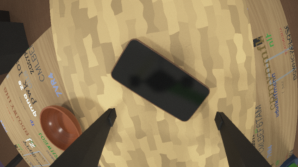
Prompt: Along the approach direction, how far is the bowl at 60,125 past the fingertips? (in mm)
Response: ~42 mm.

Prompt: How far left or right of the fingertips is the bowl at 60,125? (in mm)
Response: Left: 216 mm.

